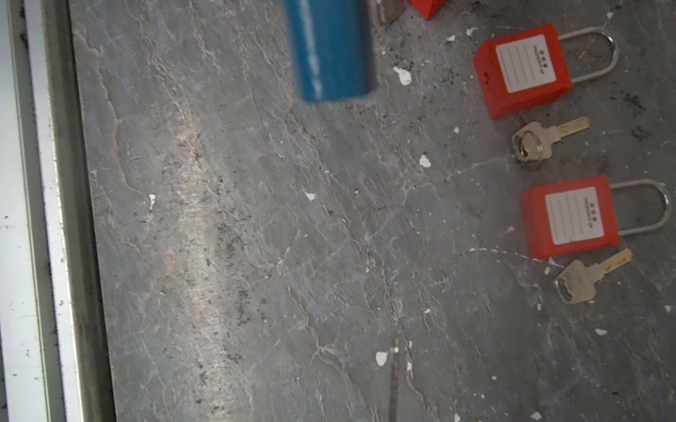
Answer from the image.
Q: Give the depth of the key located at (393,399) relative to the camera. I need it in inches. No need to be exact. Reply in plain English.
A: Roughly 9 inches.
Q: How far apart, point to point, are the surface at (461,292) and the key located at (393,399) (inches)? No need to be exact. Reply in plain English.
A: Estimated: 3 inches.
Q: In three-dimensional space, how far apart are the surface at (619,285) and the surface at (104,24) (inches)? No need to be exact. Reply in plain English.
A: Estimated: 14 inches.
